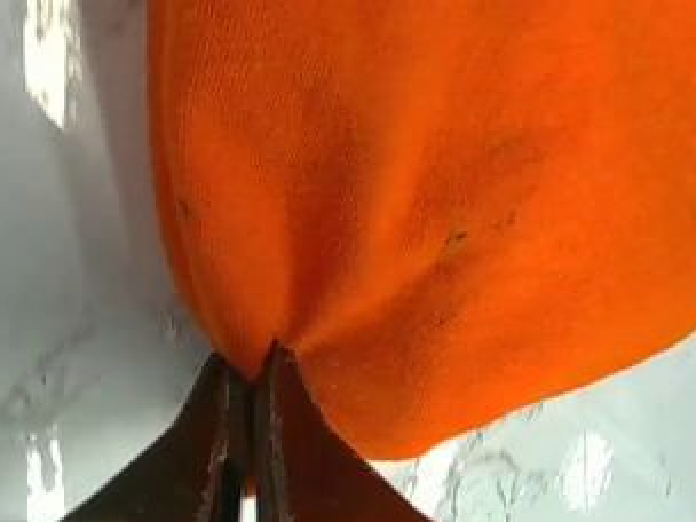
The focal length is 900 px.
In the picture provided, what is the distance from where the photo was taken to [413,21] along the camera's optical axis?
13.3 cm

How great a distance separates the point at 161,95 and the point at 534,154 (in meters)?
0.07

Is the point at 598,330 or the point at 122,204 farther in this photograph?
the point at 598,330

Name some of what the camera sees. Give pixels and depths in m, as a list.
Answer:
- cloth (523, 51): 0.147 m

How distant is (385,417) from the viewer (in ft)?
0.52

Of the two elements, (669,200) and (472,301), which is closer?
(472,301)

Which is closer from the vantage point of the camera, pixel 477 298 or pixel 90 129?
pixel 90 129

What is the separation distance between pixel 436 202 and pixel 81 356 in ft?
0.20

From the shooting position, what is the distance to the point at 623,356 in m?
0.20

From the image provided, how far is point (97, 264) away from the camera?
0.423 feet

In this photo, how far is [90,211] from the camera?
0.408ft

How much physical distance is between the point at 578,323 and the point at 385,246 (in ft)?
0.18

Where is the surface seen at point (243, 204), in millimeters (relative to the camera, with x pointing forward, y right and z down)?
(129, -15, -8)

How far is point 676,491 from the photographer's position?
27.3cm

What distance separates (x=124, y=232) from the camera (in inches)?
5.08

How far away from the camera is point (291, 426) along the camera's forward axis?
0.11 m

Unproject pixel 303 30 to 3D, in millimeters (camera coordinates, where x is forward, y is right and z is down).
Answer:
(124, -6, -32)
